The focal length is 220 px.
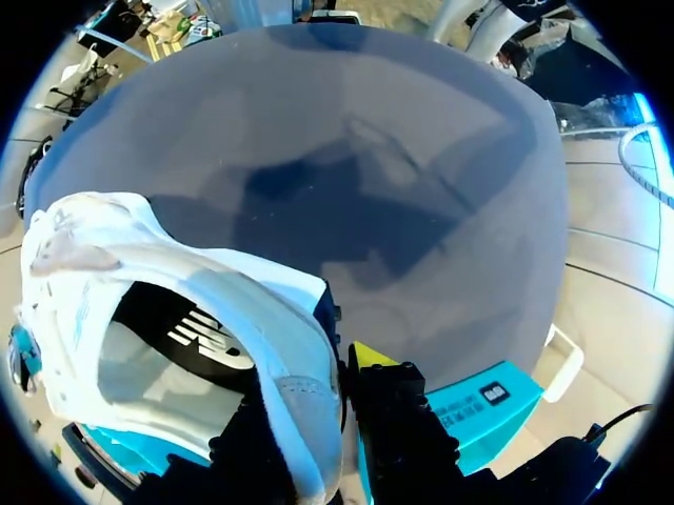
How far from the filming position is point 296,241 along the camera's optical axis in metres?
0.255

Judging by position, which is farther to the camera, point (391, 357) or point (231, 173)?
point (391, 357)

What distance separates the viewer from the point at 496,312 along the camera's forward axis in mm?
325

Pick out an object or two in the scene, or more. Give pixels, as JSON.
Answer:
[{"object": "dark insole", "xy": [180, 331]}]

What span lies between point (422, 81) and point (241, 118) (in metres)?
0.257

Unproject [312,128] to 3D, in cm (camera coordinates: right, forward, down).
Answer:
(-2.7, 23.1, -15.2)

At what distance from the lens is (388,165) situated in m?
0.251

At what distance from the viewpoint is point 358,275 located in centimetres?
27.3

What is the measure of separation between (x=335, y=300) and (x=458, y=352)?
255 millimetres

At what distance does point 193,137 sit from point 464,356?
0.552m

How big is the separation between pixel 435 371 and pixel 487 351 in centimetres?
13.0

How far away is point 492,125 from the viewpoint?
0.255m

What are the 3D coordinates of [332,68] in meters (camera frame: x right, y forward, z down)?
(-0.004, 0.214, -0.248)

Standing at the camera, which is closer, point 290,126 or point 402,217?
point 290,126

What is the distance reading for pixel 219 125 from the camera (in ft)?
0.699

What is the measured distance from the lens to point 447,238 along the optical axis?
0.280 m

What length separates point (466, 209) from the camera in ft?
0.906
